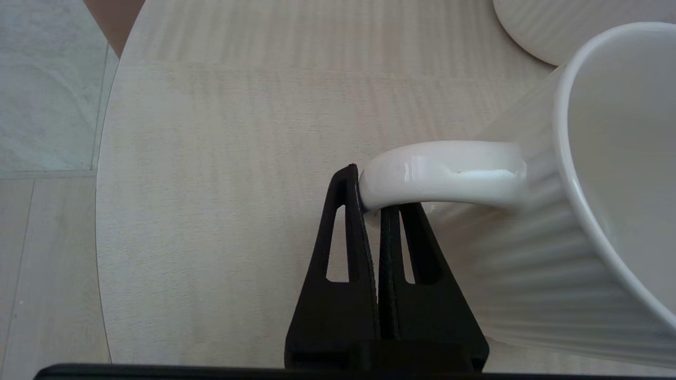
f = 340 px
Operator: Determine whether pixel x=262, y=332 is located at a distance greater than 20 centimeters from the camera.
Robot: Nope
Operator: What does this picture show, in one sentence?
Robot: It shows a black gripper with its fingertips at the handle of a ribbed white cup over a pale, wood-grained surface with a curved edge.
Operator: Find the distance between the point at x=607, y=184 and the camera. (in centimetres) Use a full sentence.
Robot: In camera coordinates, the point at x=607, y=184 has a depth of 15.0 centimeters.
Operator: Between pixel x=57, y=343 and the round pale-wood table at x=210, y=159, which is at greater depth? Use a full sentence.
Robot: Of pixel x=57, y=343 and the round pale-wood table at x=210, y=159, the one farther from the camera is pixel x=57, y=343.
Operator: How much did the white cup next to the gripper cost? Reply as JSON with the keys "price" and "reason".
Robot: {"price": null, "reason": "The photo shows no price, so I can't tell what the cup cost."}
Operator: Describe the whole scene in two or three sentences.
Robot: A black two-fingered gripper reaches in from the bottom of the view, with its fingertips at the handle of a ribbed white cup. The cup is on the right, on a pale wood-grain surface with a curved edge, and part of another white ribbed object is visible at the top right. Beyond the curved edge on the left, a light-coloured floor can be seen.
